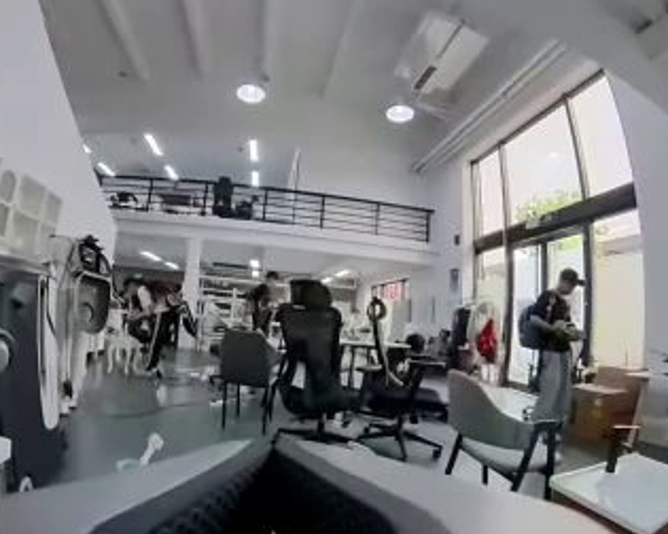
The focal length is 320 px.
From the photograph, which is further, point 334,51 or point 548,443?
point 334,51

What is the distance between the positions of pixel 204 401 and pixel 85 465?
1.618 m

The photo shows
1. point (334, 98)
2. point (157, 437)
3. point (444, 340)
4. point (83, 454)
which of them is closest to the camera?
point (157, 437)

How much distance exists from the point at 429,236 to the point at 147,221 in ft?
20.119

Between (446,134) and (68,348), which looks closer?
(68,348)

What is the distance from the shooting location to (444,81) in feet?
16.920

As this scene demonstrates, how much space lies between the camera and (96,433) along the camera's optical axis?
1.642 meters

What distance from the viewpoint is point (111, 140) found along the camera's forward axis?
254.10 inches

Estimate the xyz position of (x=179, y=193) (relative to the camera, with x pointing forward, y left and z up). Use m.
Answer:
(6.394, 3.339, 1.648)

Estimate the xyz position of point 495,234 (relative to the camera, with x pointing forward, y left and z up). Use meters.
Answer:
(5.710, -2.946, 0.606)

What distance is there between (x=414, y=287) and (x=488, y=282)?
216.5 centimetres

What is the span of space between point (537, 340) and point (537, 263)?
8.322 ft

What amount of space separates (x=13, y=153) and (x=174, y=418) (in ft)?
8.928

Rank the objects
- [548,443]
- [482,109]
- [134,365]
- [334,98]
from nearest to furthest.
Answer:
[548,443] → [134,365] → [482,109] → [334,98]

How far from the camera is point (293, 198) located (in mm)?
6857

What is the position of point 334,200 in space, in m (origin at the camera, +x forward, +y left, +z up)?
(6.986, -0.018, 1.459)

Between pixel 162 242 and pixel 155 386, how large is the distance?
4.208 m

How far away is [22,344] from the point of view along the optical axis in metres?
0.906

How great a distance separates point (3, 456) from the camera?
20.26 inches

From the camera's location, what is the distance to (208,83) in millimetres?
6332

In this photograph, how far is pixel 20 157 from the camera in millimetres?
1933

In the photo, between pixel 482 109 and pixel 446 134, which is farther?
pixel 446 134

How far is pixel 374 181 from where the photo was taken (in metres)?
7.180
